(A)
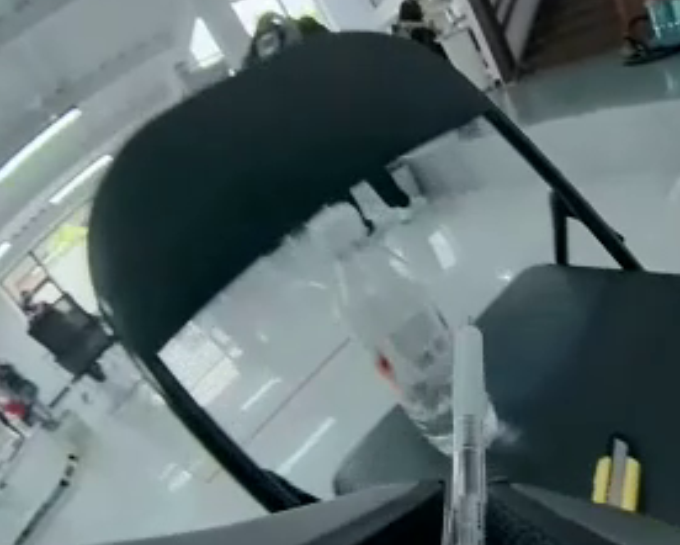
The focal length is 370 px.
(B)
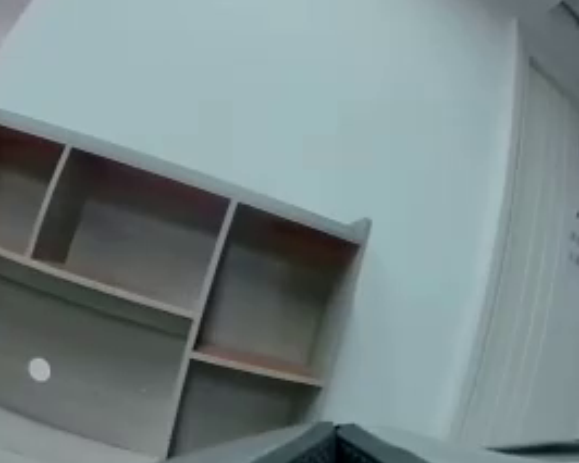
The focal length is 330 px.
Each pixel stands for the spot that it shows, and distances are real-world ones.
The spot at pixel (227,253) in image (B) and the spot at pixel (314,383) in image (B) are 32.0 cm apart.
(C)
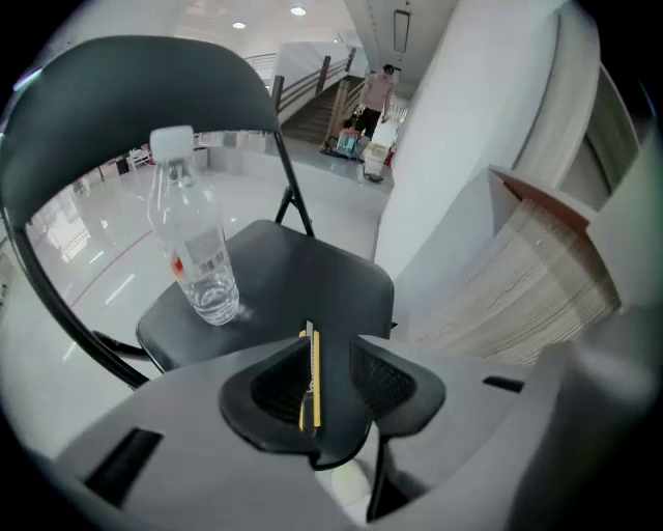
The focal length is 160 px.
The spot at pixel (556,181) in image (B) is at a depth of 101.7 cm.
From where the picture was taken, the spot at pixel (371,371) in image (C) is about 7.4 cm away.
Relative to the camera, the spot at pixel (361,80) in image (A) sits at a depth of 39.4 cm.
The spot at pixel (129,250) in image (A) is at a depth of 32.3 cm.
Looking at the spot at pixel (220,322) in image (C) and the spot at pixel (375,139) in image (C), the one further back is the spot at pixel (375,139) in image (C).
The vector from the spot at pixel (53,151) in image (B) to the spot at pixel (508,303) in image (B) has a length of 125.7 cm.
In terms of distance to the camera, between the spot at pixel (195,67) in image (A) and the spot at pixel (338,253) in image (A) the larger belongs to the spot at pixel (195,67) in image (A).
